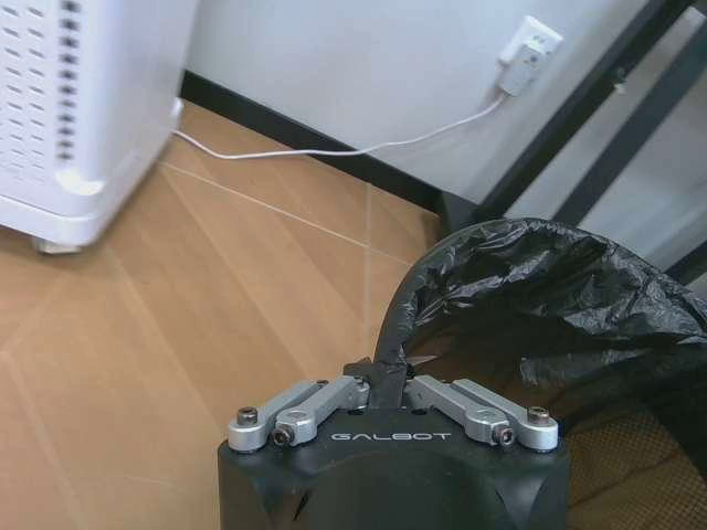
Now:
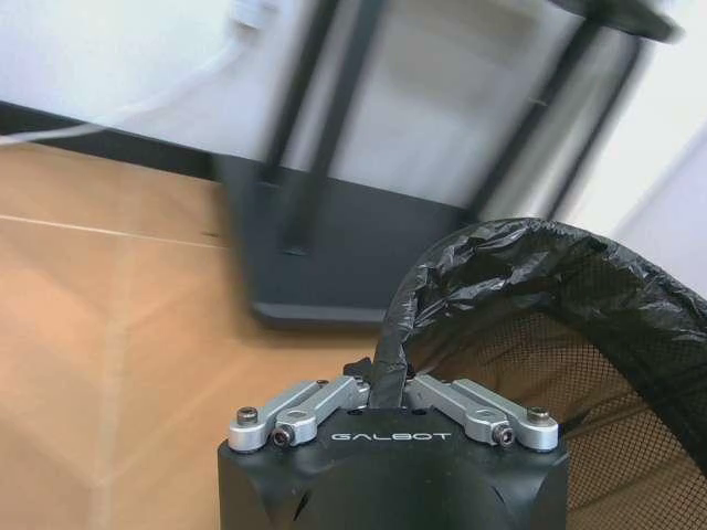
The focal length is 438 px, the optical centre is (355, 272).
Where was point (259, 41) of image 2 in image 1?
[508, 103]
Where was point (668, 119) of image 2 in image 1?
out of view
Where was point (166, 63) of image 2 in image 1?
[427, 110]
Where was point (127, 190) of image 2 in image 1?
[367, 207]
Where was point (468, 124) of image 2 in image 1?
[684, 205]
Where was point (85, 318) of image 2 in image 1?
[345, 313]
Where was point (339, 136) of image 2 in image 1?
[584, 213]
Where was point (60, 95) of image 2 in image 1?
[338, 123]
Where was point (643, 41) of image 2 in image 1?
out of view
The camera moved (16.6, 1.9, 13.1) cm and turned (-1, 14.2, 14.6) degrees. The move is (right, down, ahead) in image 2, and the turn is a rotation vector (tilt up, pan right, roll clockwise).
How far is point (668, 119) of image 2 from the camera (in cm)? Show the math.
Match in image 1: out of view, so can't triangulate
Depth by eye ≈ 100.3 cm
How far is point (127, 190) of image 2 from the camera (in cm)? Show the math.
Match in image 1: (367, 207)
Lens distortion: small
With the camera's turn undone = (367, 207) rotated by (1, -14.2, -14.6) degrees = (239, 210)
Parallax in x = 239 − 127 = 112 px
Pixels from centre = 239 − 355 = -116 px
Depth = (focal length × move right − pixels from centre × move ahead) ÷ parallax = (438 × 16.6 − (-116) × 13.1) ÷ 112 = (7270.8 − (-1519.6)) ÷ 112 = 8790.4 ÷ 112 = 78.5 cm
